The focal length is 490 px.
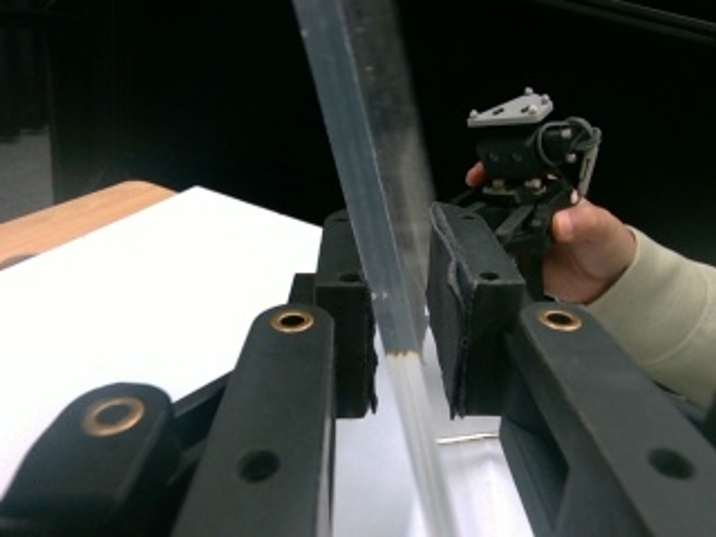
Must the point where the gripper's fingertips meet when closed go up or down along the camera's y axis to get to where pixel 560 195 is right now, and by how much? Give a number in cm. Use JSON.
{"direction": "up", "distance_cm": 4.6}

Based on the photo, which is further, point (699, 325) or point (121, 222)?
point (121, 222)

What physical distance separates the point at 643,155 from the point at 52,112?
1.40 meters

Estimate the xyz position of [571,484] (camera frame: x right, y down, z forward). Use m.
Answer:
(0.026, 0.026, 0.058)

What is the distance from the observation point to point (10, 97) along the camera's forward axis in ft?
7.23

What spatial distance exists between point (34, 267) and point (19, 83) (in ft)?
7.60

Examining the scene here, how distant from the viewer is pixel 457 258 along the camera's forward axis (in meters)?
0.09

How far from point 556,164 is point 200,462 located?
333 millimetres

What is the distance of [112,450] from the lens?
5.6 cm

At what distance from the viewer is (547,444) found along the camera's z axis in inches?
2.88

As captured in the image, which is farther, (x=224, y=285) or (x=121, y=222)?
(x=121, y=222)

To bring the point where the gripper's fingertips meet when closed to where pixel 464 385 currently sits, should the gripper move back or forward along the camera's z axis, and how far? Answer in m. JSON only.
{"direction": "back", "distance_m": 0.021}

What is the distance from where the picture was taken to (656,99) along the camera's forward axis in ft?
2.67

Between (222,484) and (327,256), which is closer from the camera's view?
(222,484)

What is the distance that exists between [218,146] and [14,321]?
2.877 feet

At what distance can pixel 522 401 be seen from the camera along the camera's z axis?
78mm

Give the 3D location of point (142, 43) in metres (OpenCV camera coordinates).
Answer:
(-0.503, -0.524, 1.137)

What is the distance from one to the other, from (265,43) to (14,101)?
1807 millimetres

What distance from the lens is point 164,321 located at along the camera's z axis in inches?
16.34

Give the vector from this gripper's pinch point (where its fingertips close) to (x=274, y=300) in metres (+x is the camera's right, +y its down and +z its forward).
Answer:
(-0.089, 0.036, 0.372)

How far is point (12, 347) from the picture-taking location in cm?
35.1

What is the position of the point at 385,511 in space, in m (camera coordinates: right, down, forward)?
(0.017, 0.150, 0.299)

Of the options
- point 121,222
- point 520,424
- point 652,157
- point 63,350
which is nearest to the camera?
point 520,424

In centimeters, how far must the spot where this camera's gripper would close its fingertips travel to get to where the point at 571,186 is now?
28.5

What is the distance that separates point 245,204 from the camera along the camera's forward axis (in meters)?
0.67

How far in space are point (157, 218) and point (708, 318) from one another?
0.56 meters

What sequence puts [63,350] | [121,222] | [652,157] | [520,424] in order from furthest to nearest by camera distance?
1. [652,157]
2. [121,222]
3. [63,350]
4. [520,424]
